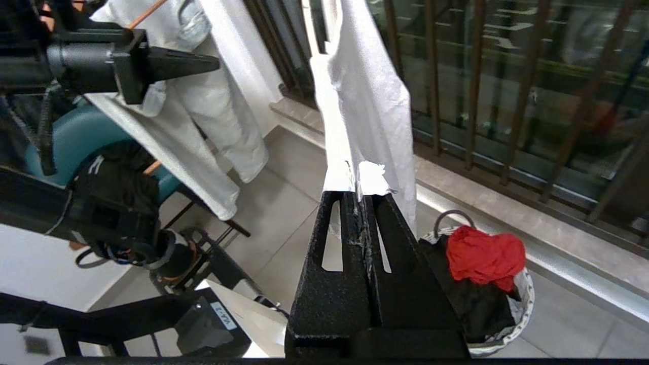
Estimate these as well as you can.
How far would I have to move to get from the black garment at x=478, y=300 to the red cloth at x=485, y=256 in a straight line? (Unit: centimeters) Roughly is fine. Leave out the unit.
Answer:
12
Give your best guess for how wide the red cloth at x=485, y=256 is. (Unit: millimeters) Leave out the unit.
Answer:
139
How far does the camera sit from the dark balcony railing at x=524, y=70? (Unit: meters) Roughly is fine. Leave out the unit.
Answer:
0.77
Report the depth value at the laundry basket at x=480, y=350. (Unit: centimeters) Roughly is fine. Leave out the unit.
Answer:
80
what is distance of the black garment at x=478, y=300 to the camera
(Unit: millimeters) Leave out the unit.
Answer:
901
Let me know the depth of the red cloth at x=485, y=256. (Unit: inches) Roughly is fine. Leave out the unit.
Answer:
36
